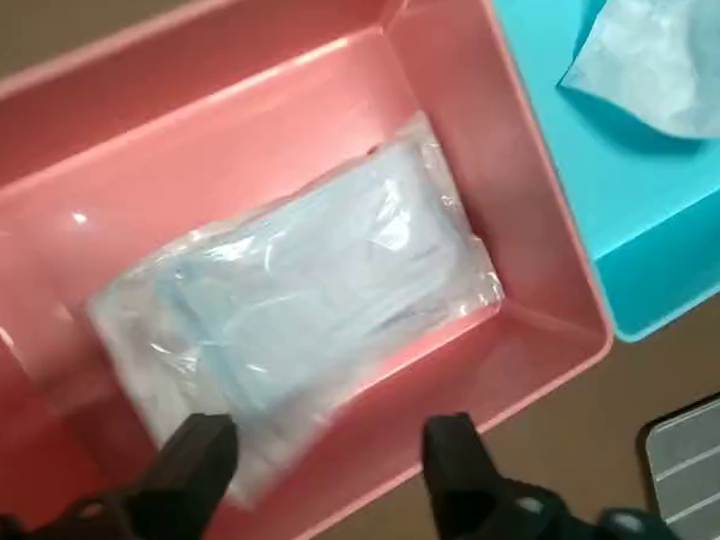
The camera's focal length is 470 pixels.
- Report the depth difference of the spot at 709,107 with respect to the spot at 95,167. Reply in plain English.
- The extra depth of the spot at 709,107 over the spot at 95,167 is 6.6 centimeters.
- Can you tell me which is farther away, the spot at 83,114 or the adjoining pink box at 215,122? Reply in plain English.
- Of the spot at 83,114 and the adjoining pink box at 215,122, the more remote from the camera is the adjoining pink box at 215,122.
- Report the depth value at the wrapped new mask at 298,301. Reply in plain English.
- The wrapped new mask at 298,301 appears at a camera distance of 26.9 centimeters.
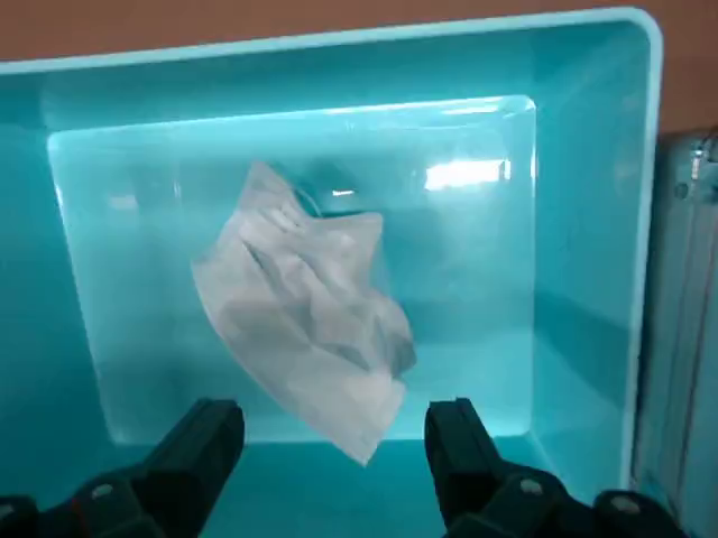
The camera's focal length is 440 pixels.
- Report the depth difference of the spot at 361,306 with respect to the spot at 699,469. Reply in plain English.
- The extra depth of the spot at 361,306 over the spot at 699,469 is 9.3 centimeters.
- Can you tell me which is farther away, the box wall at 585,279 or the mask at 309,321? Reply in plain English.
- Of the box wall at 585,279 and the mask at 309,321, the more remote from the camera is the mask.
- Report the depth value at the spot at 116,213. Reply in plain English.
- The spot at 116,213 appears at a camera distance of 27.5 centimeters.
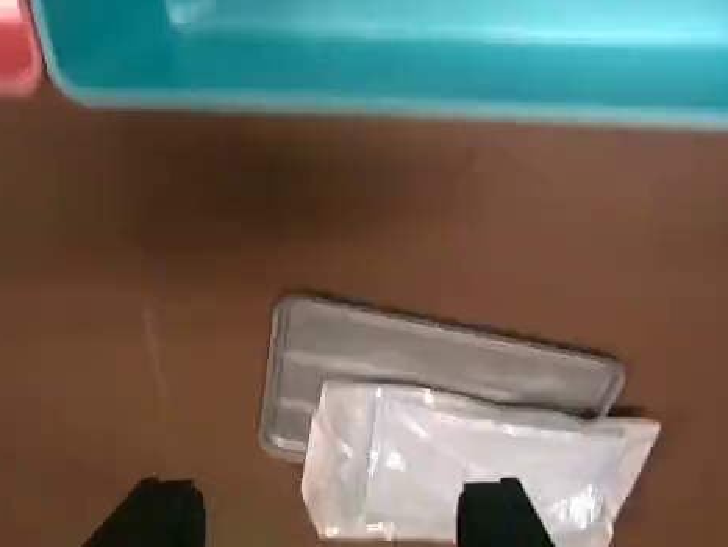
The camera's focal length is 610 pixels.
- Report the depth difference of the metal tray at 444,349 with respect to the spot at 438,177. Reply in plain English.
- The extra depth of the metal tray at 444,349 over the spot at 438,177 is 5.8 centimeters.
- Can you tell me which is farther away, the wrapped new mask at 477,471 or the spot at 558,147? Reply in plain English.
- Of the wrapped new mask at 477,471 and the spot at 558,147, the more remote from the camera is the wrapped new mask at 477,471.
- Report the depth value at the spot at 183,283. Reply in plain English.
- The spot at 183,283 appears at a camera distance of 39.9 centimeters.
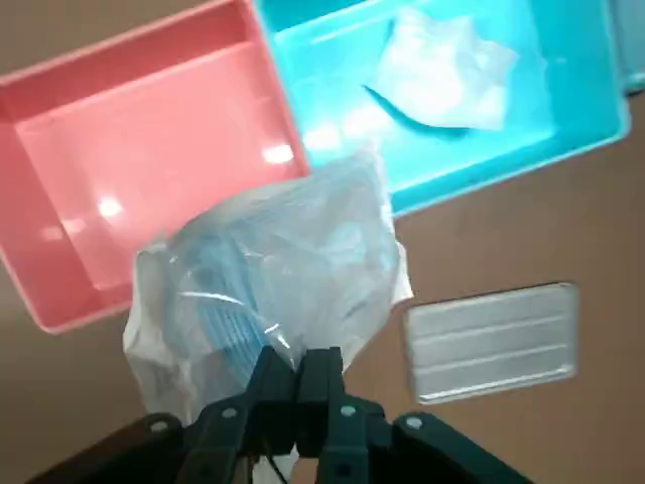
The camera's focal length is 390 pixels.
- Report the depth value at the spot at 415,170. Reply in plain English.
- The spot at 415,170 appears at a camera distance of 48.9 centimeters.
